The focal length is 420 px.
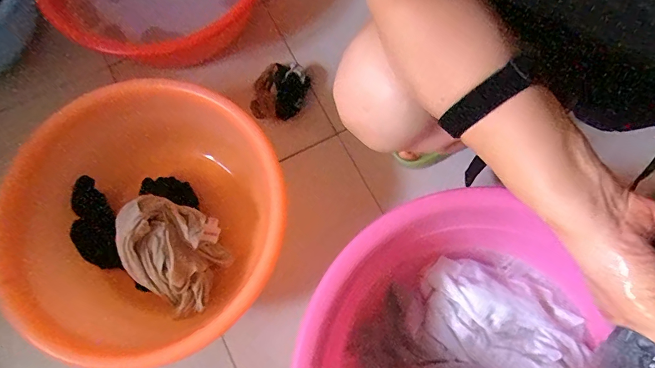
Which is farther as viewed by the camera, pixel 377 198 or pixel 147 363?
pixel 377 198

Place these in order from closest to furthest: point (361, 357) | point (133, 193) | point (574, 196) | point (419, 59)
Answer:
point (574, 196) < point (419, 59) < point (361, 357) < point (133, 193)

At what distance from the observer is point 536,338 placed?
1.880 feet

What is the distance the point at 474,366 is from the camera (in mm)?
565

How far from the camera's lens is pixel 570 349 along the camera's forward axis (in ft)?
1.85

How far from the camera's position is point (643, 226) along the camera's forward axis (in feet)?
0.89

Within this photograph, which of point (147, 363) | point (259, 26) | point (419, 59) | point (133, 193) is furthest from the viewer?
point (259, 26)

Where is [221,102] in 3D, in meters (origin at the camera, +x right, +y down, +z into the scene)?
(-0.134, -0.103, 0.530)

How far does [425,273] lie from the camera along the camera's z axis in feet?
1.98

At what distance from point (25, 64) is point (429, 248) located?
65.2 cm

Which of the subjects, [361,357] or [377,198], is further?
[377,198]

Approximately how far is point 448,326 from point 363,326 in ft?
0.39

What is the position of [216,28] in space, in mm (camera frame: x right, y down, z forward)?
(-177, -249, 670)

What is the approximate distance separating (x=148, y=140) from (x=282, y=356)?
0.40 m

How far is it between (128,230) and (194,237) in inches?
3.36

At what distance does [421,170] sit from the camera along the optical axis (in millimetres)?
697

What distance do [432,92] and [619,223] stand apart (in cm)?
15.0

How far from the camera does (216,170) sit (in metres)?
0.69

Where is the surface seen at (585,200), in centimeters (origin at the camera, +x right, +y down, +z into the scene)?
(16.9, 1.1, 27.5)

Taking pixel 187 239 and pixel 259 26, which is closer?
pixel 187 239

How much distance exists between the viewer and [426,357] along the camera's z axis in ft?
1.87

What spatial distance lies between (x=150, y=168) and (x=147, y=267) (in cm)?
21.4

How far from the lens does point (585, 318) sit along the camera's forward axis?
573mm
